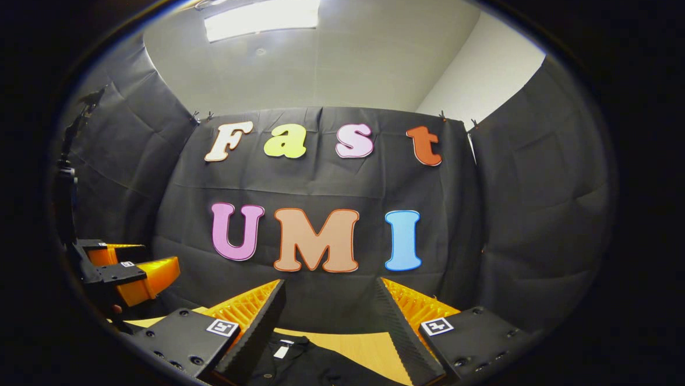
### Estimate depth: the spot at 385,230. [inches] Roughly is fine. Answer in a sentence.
I'd estimate 31in.

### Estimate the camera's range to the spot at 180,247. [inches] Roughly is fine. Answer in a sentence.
It's 27in away.

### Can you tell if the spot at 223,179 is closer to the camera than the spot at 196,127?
Yes.

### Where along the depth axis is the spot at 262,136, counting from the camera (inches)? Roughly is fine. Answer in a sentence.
That's 39in.

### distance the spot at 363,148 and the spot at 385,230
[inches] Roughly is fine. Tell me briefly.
roughly 18in

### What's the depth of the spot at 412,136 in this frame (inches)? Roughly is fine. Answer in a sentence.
It's about 39in away.

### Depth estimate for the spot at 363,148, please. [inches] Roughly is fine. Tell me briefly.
Roughly 37in from the viewpoint.

